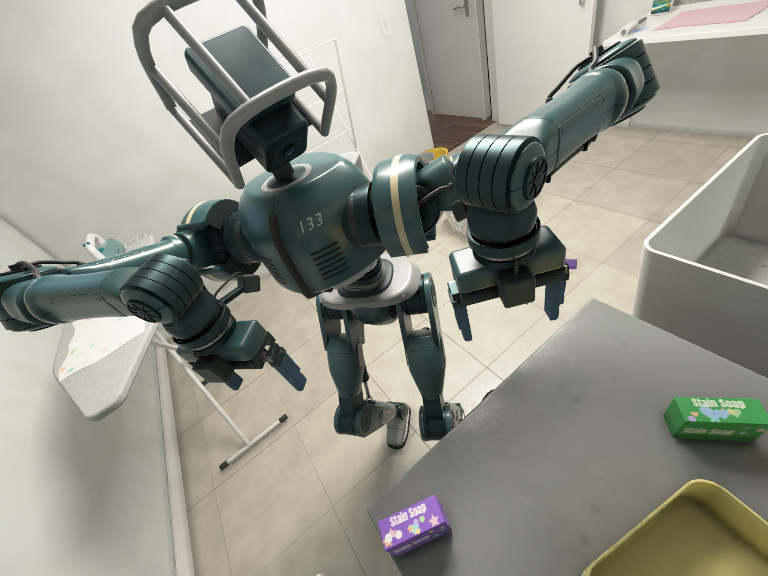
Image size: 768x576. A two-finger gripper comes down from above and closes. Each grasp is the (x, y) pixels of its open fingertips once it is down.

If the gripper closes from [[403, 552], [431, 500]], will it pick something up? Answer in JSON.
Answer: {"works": false, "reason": "too_narrow"}

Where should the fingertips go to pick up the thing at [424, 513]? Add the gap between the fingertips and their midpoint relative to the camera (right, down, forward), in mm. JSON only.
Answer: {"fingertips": [[409, 504], [423, 550]], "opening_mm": 57, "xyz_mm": [46, 344, 468]}

